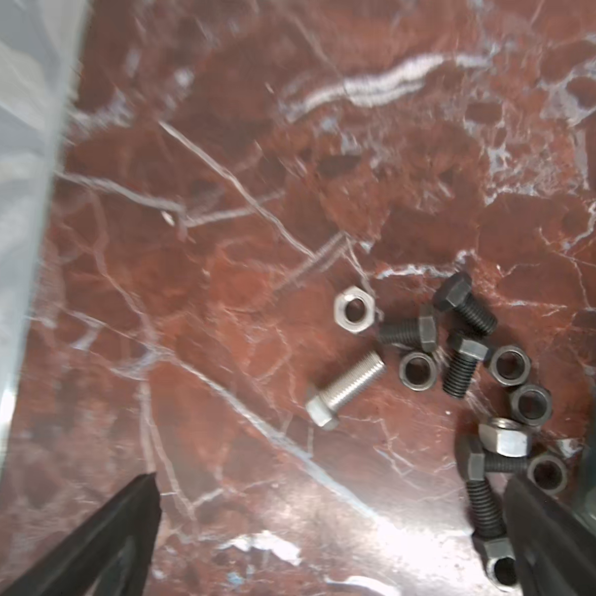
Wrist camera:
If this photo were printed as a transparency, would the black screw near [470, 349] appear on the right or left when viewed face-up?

Right

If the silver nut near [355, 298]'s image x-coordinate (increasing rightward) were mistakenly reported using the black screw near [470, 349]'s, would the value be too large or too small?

Too large

